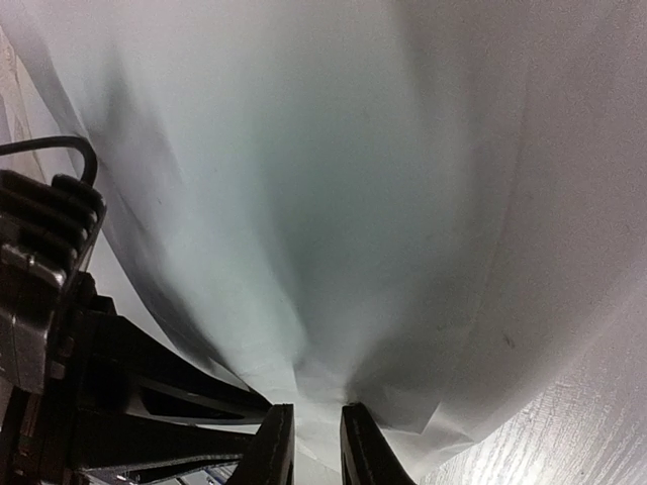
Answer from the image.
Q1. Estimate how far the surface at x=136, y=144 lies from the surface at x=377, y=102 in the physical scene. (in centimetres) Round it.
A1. 11 cm

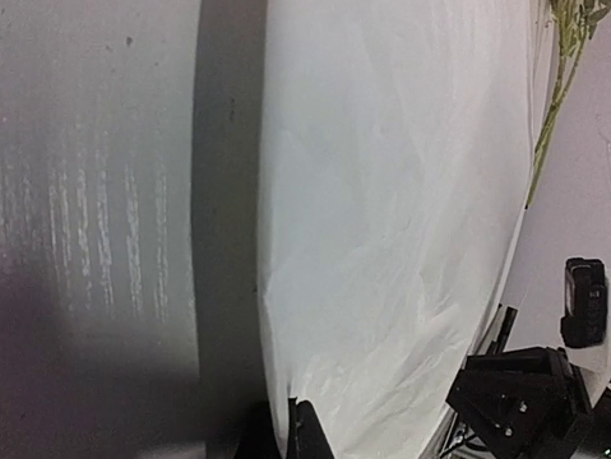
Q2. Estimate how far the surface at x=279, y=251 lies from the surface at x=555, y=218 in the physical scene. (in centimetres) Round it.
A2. 65 cm

